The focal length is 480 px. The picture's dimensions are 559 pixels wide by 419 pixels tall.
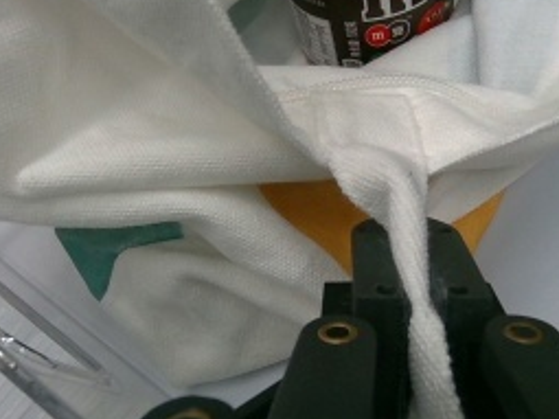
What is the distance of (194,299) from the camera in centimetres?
12.7

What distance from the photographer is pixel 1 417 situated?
16.7 centimetres

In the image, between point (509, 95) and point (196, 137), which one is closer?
point (196, 137)

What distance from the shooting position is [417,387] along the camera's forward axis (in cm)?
7.4

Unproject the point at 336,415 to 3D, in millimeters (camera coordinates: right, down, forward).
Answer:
(7, 24, 55)

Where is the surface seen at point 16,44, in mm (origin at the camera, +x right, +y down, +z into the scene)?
(-45, -28, 91)

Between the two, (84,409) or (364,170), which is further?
(84,409)

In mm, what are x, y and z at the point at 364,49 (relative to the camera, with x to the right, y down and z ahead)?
(32, -59, 175)

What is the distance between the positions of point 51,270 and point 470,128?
0.525 feet

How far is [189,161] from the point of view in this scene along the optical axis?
3.79 inches

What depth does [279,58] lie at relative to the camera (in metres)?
0.211

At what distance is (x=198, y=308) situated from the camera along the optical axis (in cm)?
12.9

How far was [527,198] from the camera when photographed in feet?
0.508

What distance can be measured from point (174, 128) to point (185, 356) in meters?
0.071

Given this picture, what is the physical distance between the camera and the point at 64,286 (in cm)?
18.6

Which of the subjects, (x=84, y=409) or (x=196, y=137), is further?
(x=84, y=409)

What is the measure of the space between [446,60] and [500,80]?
2.5 cm

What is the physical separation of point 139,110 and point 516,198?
124 millimetres

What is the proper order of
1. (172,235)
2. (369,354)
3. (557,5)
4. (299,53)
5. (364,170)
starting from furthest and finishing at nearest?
(299,53) > (557,5) > (172,235) > (364,170) > (369,354)

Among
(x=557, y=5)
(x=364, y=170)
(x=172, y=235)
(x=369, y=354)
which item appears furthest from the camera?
(x=557, y=5)

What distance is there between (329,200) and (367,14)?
0.086 meters

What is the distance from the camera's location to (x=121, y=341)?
0.168 m
